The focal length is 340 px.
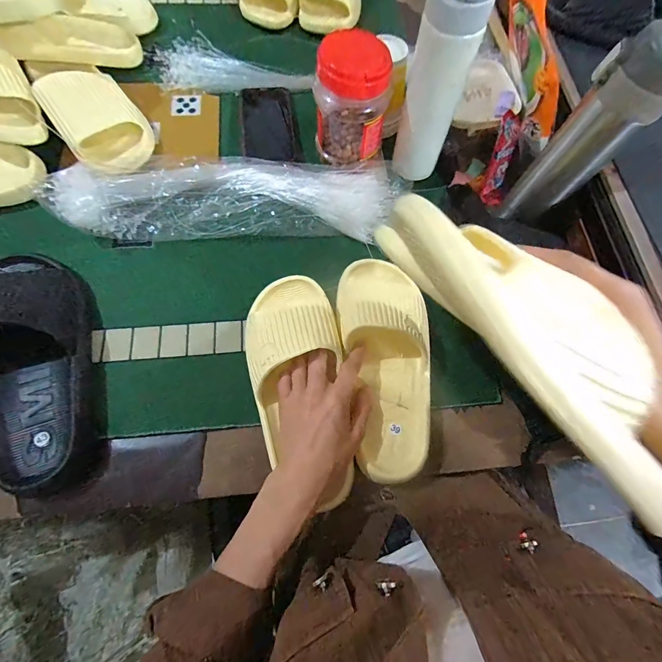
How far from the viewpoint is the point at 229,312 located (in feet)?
1.454

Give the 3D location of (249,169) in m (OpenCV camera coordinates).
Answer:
(-0.108, -0.218, 0.474)

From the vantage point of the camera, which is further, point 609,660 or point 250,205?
point 250,205

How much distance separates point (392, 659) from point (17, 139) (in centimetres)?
66.7

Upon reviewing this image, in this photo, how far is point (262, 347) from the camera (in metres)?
0.351

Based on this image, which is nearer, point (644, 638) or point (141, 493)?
point (644, 638)

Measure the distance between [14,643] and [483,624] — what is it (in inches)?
21.79

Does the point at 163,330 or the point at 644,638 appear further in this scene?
the point at 163,330

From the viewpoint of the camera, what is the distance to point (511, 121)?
1.517ft

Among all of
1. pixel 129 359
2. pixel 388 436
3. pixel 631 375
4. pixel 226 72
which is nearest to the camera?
pixel 631 375

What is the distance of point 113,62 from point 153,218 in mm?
312

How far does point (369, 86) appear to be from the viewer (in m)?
0.406

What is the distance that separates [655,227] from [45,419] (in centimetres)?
103.5

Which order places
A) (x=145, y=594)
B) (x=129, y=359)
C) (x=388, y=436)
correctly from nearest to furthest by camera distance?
(x=388, y=436), (x=129, y=359), (x=145, y=594)

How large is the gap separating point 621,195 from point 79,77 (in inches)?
27.54

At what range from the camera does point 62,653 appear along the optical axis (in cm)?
42.8

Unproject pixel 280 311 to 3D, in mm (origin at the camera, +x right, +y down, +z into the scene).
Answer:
(-54, -21, 378)

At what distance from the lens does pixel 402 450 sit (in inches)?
13.70

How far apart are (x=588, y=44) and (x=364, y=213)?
415 mm

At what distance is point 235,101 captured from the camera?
1.804 ft

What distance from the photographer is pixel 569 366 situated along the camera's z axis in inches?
5.47

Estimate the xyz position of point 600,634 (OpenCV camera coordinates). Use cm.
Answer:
(15.0, 16.9, 18.2)

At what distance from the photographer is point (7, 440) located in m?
0.340
